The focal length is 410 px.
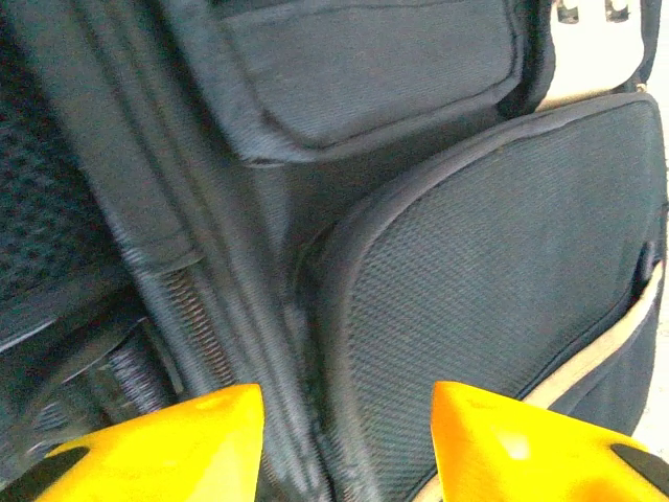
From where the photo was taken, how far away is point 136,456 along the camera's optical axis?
64 mm

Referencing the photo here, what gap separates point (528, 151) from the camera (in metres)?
0.149

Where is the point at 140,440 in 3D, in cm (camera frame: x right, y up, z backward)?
(-3.3, -3.2, -6.8)

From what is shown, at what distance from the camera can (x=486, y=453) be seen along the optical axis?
6.1 cm

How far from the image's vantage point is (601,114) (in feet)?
0.584

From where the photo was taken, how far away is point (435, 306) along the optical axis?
5.18 inches

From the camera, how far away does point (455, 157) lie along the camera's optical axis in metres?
0.129

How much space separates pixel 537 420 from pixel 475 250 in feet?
0.249

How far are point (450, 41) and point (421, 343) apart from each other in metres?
0.095

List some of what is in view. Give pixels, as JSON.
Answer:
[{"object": "edge-cropped student bag", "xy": [491, 283]}]

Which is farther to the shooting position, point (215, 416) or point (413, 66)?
point (413, 66)

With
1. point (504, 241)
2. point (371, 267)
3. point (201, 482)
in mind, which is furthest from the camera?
point (504, 241)

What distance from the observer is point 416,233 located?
0.396ft

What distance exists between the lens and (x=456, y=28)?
0.422 ft

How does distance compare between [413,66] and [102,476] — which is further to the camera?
[413,66]

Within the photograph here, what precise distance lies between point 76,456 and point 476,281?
12.1 cm

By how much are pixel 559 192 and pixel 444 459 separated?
0.127 m

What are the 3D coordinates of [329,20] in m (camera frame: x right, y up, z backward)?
(-0.002, 0.057, -0.101)
